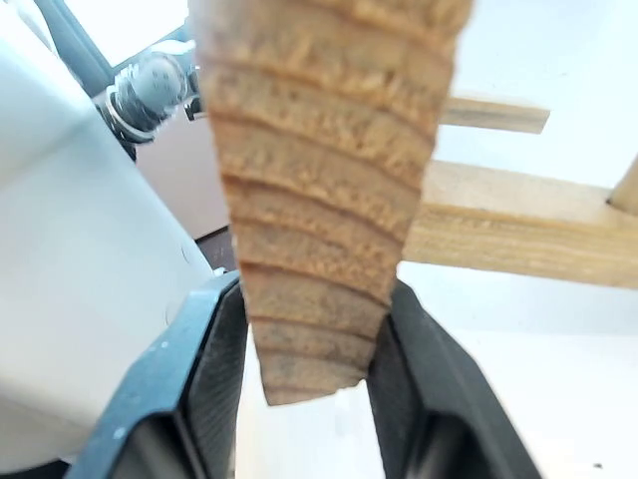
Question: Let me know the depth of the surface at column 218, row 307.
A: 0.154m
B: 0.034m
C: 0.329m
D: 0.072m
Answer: D

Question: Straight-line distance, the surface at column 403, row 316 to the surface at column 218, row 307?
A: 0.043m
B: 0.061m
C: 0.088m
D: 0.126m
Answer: A

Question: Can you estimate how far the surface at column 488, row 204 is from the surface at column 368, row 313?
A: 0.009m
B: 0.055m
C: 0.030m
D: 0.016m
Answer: B

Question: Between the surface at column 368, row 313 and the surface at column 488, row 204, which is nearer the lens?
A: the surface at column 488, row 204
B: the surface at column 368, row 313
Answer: B

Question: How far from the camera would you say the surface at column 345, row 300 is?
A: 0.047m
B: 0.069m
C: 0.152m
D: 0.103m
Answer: B

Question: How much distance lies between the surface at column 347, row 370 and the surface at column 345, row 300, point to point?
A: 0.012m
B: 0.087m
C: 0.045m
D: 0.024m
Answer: D

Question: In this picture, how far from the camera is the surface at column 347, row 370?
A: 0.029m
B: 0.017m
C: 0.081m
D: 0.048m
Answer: C

